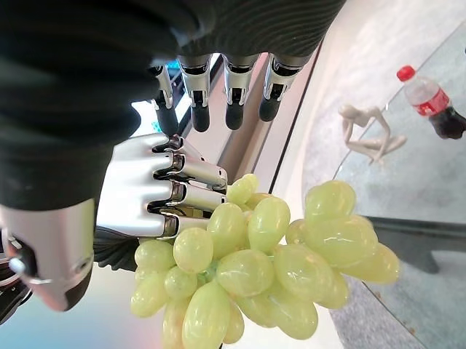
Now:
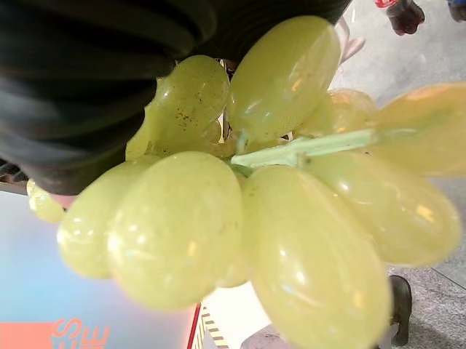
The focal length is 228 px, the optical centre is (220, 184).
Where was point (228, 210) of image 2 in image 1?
out of view
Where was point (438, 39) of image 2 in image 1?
out of view
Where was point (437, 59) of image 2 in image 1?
out of view
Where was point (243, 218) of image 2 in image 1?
out of view
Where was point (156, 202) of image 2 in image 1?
out of view
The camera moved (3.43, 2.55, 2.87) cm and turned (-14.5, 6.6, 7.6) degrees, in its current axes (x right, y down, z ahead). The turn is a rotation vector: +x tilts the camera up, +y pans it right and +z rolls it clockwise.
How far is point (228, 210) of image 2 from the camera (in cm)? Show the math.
In image 1: out of view, so can't triangulate
Estimated depth ≈ 6.3 cm
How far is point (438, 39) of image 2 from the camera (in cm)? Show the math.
In image 1: out of view, so can't triangulate
Estimated depth ≈ 63.5 cm
